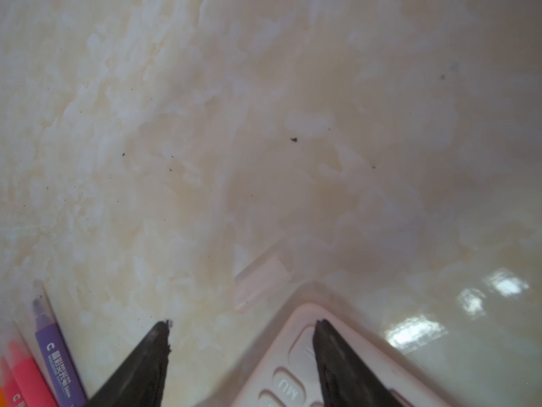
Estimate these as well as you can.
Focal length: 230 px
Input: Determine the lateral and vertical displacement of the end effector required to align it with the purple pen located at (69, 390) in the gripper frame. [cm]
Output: Go 14.2 centimetres to the left and 12.9 centimetres down.
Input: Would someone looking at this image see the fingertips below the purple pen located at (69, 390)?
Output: No.
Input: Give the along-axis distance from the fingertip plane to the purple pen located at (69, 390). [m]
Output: It's 0.045 metres.
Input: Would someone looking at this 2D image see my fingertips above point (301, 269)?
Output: No.
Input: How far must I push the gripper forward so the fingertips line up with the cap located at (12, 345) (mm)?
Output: Close to 88 millimetres.
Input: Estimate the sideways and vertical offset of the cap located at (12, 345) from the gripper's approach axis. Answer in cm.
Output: Aligning the claw with the cap located at (12, 345) in the gripper's frame takes 23.1 centimetres to the left and 13.8 centimetres down.
